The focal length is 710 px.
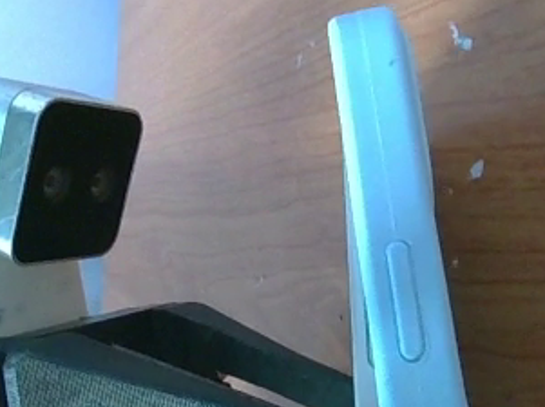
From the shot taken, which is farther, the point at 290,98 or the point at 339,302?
the point at 290,98

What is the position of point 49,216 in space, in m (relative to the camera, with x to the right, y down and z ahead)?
(-0.054, 0.003, 0.169)

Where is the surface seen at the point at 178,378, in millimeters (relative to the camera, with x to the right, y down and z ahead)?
(-21, 38, 152)

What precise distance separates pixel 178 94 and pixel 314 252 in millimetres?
195

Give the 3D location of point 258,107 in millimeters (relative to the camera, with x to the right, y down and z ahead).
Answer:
(-6, -37, 283)

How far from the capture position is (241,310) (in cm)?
28.6

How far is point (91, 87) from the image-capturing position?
0.66 metres

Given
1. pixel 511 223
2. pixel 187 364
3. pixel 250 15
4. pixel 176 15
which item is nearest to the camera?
pixel 511 223

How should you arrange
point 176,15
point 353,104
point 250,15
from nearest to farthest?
1. point 353,104
2. point 250,15
3. point 176,15

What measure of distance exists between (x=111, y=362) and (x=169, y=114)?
0.896 ft

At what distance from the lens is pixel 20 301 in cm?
18.4

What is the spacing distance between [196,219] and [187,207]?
0.02 m

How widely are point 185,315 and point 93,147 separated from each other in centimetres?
5.5

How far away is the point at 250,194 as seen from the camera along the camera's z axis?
0.28 m

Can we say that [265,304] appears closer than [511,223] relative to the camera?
No

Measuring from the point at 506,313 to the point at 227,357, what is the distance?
0.252ft

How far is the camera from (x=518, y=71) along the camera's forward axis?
14.9 centimetres

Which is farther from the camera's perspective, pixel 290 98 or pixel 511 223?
pixel 290 98

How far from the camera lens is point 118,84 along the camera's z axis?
0.57 meters

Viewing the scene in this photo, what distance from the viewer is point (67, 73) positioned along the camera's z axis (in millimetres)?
649

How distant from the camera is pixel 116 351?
0.16 metres

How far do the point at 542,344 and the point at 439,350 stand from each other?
0.05 metres

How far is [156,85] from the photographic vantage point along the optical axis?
1.458ft
